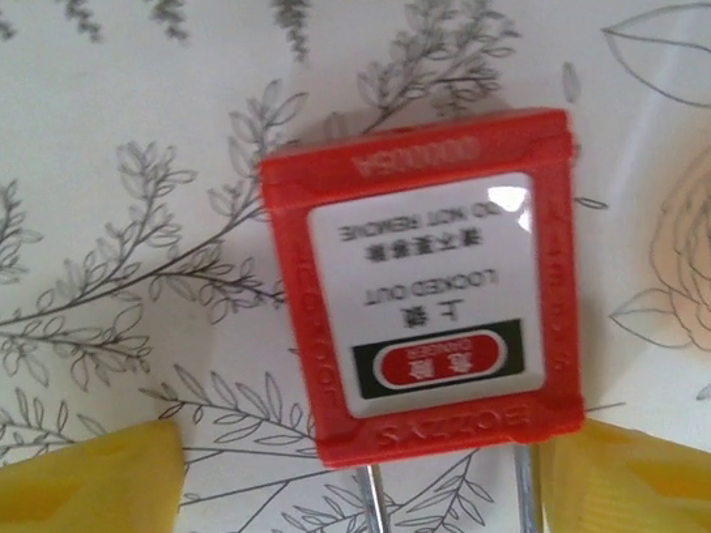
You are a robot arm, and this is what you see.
distance camera the point at <707, 35>
[mm] -> 76 millimetres
How much farther from the camera is the point at <514, 450> than the point at <16, 485> in mm? -> 26 millimetres
Is the red padlock at <420, 295> in excess of 30 millimetres from the lens? Return a boolean. -> true
At what distance from the camera does the point at <493, 383> appear in mm? -> 73 millimetres
Tell me the distance from the camera to the point at <664, 456>. [mm] -> 74 millimetres
How far is the red padlock at <420, 295> to the point at <493, 383> in mm? -> 18 millimetres
